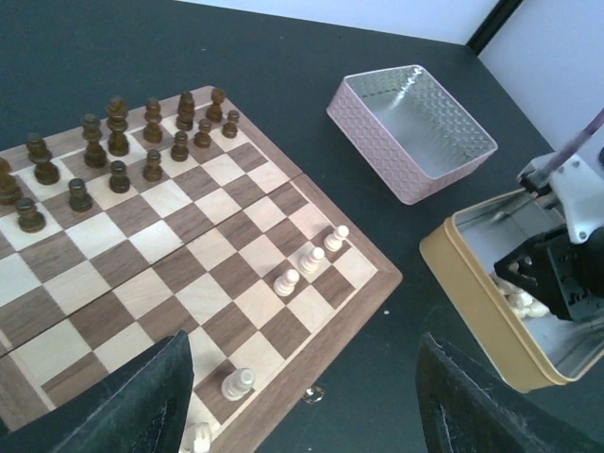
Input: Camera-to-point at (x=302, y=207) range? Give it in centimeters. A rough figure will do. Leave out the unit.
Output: 35
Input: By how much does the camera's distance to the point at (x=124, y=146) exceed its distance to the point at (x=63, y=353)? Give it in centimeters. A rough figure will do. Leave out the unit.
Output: 8
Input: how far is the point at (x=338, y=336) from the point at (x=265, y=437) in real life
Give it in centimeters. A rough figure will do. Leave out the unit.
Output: 9
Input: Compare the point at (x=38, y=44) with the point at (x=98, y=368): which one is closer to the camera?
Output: point at (x=98, y=368)
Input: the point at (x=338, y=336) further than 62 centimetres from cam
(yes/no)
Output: no
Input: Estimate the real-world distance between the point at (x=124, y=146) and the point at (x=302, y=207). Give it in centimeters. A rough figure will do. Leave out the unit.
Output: 16
